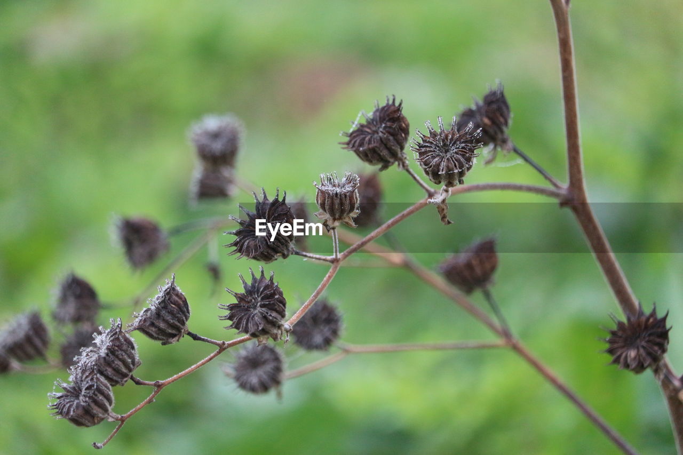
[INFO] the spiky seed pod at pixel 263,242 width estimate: 1.8 cm
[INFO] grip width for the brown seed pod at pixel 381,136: 1.8 cm
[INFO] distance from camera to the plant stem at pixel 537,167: 27.3 cm
